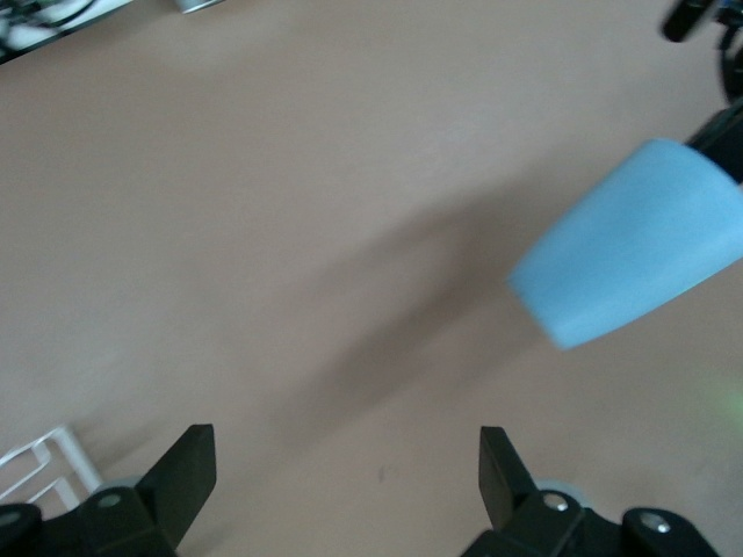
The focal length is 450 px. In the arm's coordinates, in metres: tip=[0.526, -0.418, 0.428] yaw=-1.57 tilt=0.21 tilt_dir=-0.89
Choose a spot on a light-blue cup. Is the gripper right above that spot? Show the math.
Light-blue cup: pixel (658, 226)
Spot straight below the gripper: (313, 346)
Error right in the image ≈ 0.163 m
Error up in the image ≈ 0.091 m
Image right, in the arm's axes = (cos(yaw), sin(yaw)) = (cos(-1.57), sin(-1.57)) = (0.001, -1.000)
Image up, in the arm's axes = (-sin(yaw), cos(yaw)) = (1.000, 0.001)
Move = error right × image right + error up × image up = 0.163 × (0.001, -1.000) + 0.091 × (1.000, 0.001) = (0.091, -0.163) m
New position = tip + move = (0.526, -0.418) + (0.091, -0.163) = (0.617, -0.581) m
Length of the move = √(0.091² + (-0.163)²) = 0.187 m
Lined up (within 0.02 m)? 0.187 ≥ 0.02, so no
